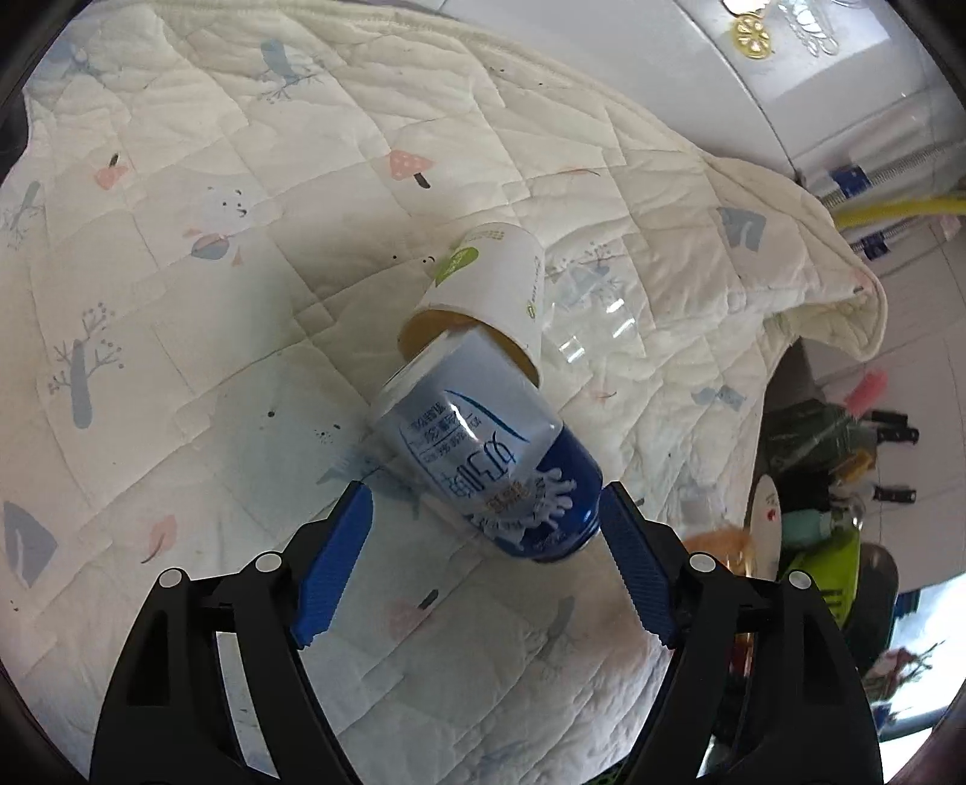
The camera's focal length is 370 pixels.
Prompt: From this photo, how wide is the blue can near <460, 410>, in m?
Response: I'd put it at 0.058 meters.

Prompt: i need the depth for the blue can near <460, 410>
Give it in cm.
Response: It's about 13.2 centimeters away.

